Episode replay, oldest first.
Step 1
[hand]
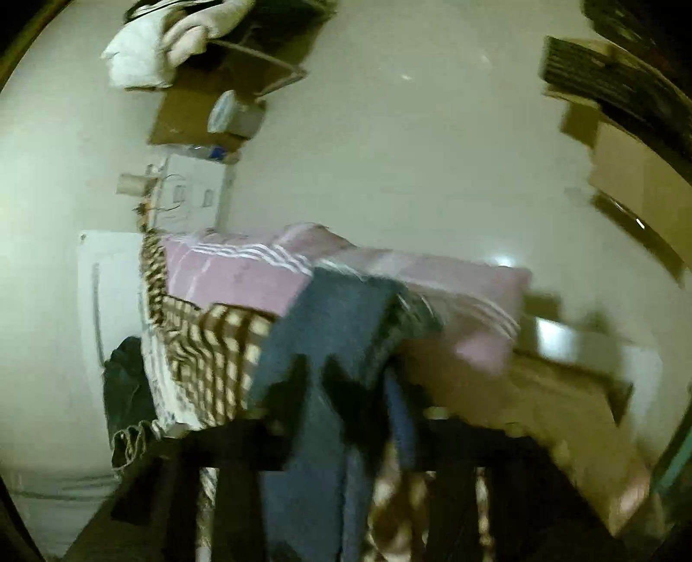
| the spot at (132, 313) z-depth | 1210 millimetres. |
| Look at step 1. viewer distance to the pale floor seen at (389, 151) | 654 millimetres. |
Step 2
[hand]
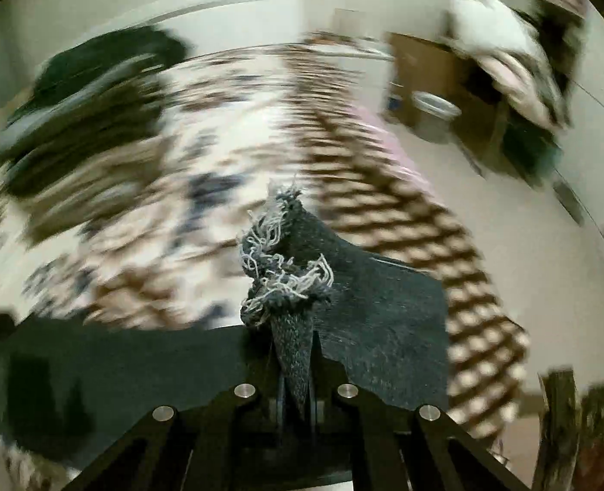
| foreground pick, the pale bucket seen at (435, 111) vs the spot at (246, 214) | The spot at (246, 214). |
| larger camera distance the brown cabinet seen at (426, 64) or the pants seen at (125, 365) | The brown cabinet. |
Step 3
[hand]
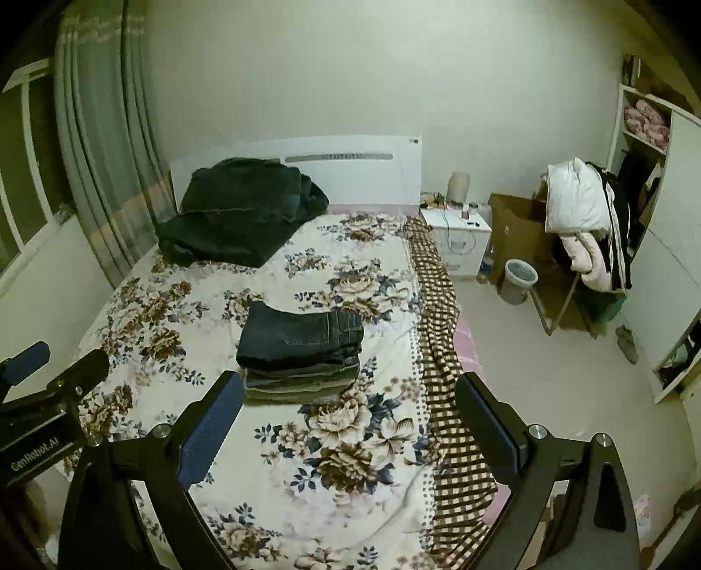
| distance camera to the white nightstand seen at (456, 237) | 1619 millimetres. |
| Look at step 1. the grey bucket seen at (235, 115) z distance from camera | 1044 millimetres. |
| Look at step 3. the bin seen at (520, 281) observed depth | 1530 millimetres. |
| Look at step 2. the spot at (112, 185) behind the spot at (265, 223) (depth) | 159 millimetres. |
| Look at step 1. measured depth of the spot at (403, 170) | 631 millimetres. |
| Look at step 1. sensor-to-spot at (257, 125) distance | 1113 millimetres. |
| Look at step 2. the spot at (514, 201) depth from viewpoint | 1089 millimetres. |
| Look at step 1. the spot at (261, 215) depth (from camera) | 1044 millimetres. |
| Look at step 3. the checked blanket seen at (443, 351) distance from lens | 848 millimetres. |
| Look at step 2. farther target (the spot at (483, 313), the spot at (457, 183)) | The spot at (457, 183). |
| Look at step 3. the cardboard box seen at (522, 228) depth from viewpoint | 1500 millimetres. |
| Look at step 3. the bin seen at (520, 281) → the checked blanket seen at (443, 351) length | 1103 millimetres. |
